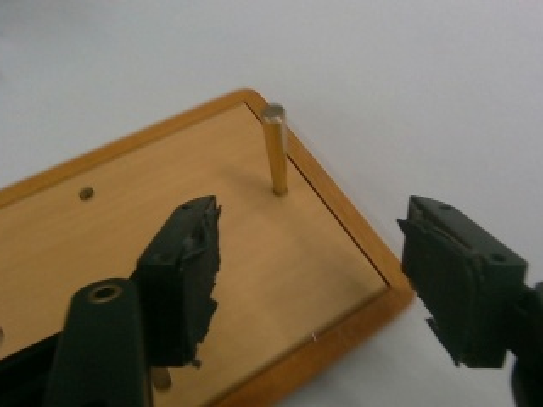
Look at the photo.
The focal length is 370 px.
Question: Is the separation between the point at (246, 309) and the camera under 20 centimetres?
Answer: Yes

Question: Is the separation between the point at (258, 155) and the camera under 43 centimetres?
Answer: Yes

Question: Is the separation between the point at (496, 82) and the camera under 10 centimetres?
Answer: No

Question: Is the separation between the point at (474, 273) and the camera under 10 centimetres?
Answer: Yes

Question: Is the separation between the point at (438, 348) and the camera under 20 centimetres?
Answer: Yes

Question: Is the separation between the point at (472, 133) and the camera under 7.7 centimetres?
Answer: No

